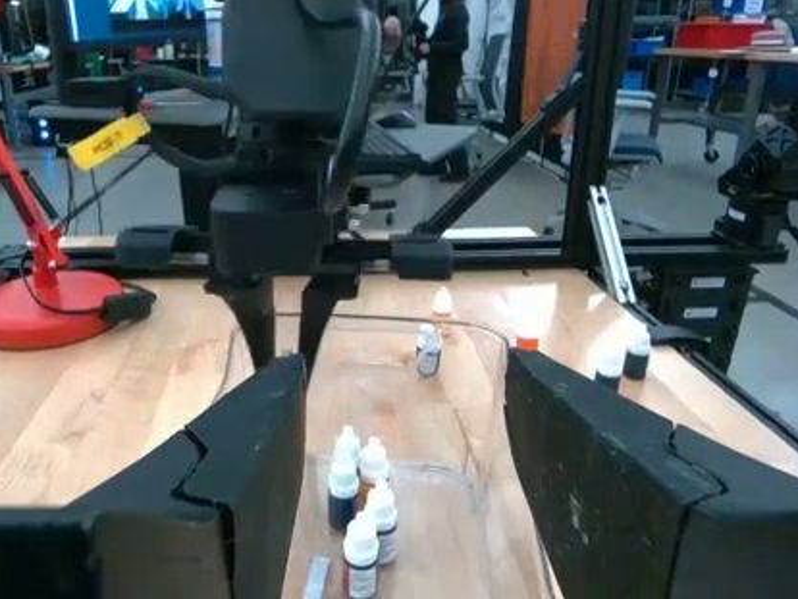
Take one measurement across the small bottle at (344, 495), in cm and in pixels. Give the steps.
Physical size ≈ 4.3 cm
Endpoints: (344, 455), (344, 528)
Size in pixels = 528 - 455 = 73 px
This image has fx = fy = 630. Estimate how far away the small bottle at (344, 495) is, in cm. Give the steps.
Distance = focal length · physical size / size in pixels = 630 · 4.3 / 73 = 37.1 cm
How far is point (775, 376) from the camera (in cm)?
204.0
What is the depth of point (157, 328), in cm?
61.7
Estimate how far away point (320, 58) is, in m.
0.251
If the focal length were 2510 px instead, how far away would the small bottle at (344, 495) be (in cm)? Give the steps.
Distance = focal length · physical size / size in pixels = 2510 · 4.3 / 73 = 147.8 cm
